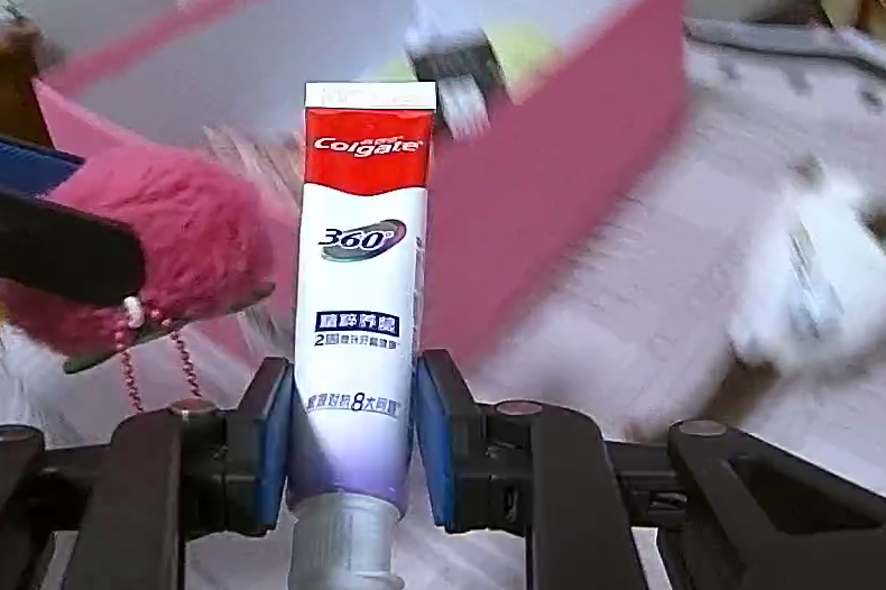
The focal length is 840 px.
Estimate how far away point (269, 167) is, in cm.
41.0
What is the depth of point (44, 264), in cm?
16.4
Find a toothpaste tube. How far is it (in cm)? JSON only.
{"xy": [366, 241], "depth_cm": 15.1}
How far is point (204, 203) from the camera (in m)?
0.191
